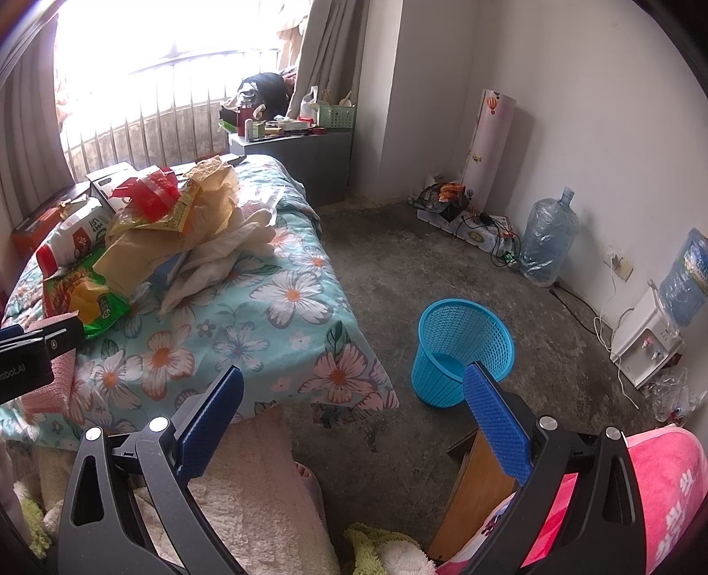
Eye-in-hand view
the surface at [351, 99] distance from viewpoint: 124.3 centimeters
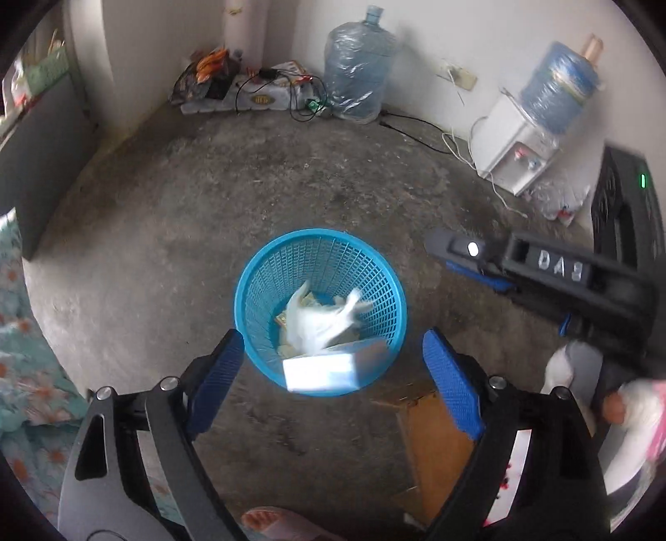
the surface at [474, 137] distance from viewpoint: 99.5 centimeters
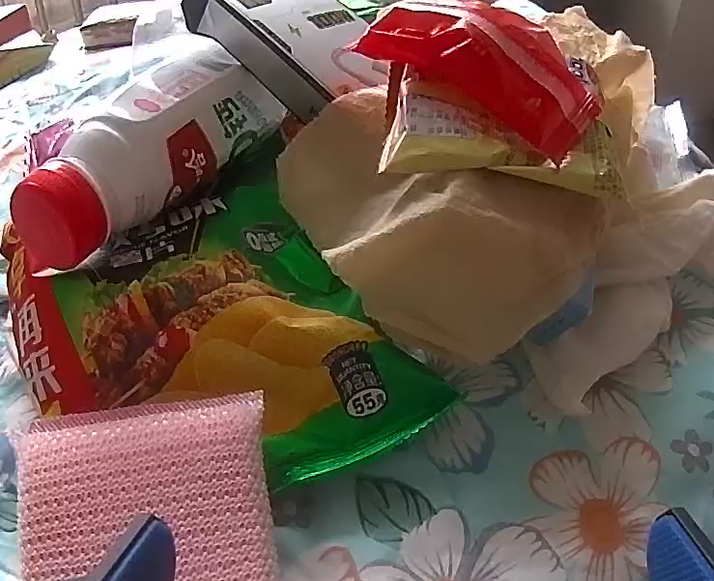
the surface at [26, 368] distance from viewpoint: 21.9 centimeters
